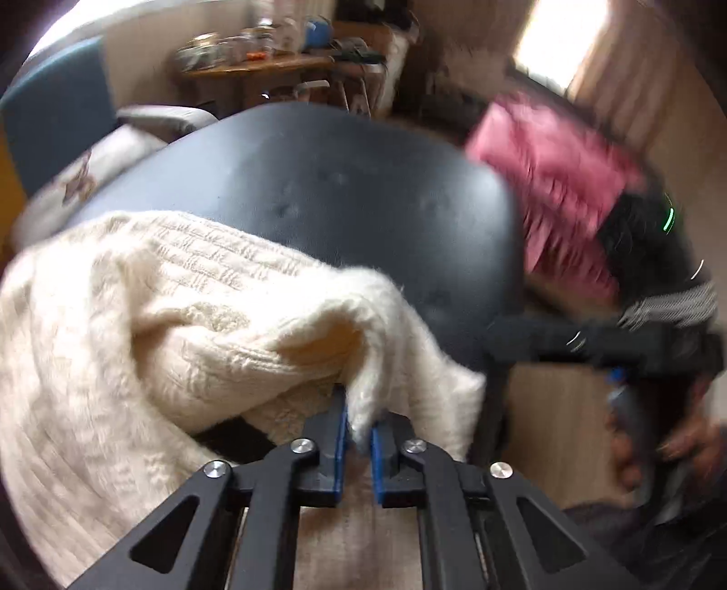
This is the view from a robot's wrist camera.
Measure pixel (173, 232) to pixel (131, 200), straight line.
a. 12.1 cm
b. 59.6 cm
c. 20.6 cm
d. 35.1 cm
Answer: a. 12.1 cm
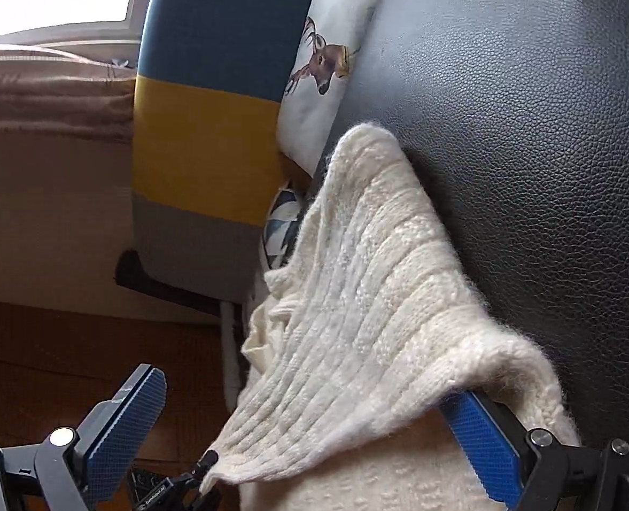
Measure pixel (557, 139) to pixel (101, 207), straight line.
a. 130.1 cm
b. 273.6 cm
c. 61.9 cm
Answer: a. 130.1 cm
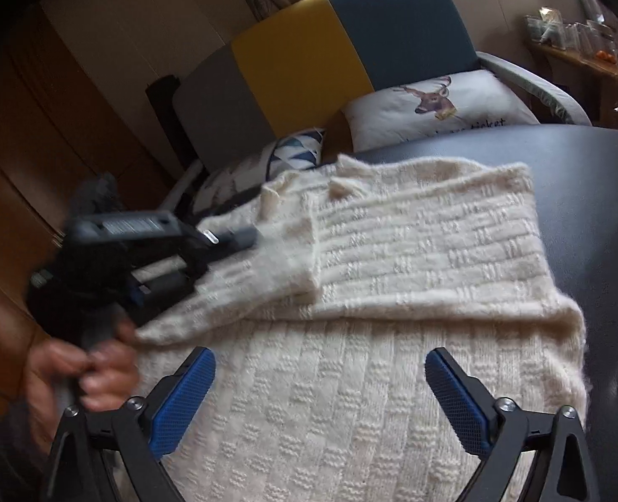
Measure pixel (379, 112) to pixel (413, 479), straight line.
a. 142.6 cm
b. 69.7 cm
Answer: b. 69.7 cm
